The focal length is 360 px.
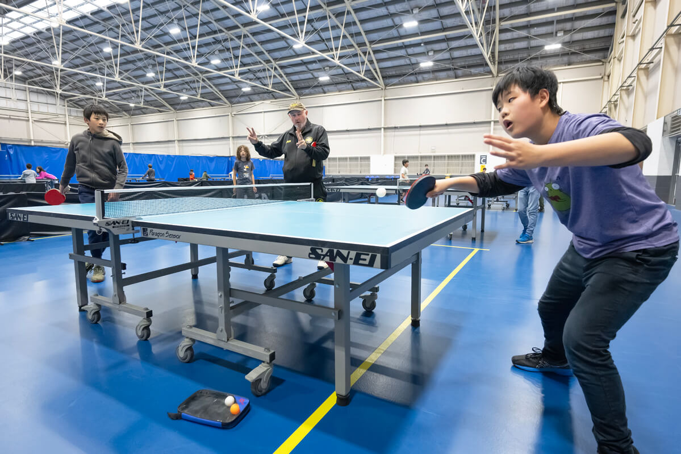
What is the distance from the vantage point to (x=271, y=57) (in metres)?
19.5

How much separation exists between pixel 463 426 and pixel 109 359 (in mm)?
2195

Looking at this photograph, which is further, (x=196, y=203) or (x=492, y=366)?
(x=196, y=203)

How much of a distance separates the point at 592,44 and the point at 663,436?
1881 centimetres

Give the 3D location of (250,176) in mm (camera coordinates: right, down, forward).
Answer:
(-1964, -1094, 7949)

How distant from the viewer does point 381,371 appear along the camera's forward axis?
2.25m

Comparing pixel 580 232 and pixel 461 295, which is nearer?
pixel 580 232

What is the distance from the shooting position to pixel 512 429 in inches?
68.0

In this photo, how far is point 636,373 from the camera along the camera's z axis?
86.1 inches

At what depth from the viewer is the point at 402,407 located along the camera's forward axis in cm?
189

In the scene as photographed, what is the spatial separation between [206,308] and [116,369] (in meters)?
1.10

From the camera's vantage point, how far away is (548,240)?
21.3 ft

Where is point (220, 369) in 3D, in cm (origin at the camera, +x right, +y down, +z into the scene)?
(-75, 89, 227)

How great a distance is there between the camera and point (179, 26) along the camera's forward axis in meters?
16.7

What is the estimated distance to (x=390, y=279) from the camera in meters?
4.21

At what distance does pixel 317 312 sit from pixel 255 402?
576 millimetres

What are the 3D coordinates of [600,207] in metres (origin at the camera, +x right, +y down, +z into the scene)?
(0.99, -0.07, 1.39)

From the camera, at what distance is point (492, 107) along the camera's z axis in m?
17.7

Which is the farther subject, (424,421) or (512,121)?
(424,421)

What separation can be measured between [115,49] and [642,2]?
23.2 meters

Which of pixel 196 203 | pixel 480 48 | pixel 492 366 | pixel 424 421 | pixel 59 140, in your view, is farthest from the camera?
pixel 59 140

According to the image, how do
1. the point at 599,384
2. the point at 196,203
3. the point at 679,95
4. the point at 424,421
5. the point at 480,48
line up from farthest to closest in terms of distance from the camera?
the point at 480,48, the point at 679,95, the point at 196,203, the point at 424,421, the point at 599,384

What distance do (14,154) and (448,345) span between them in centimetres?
1526
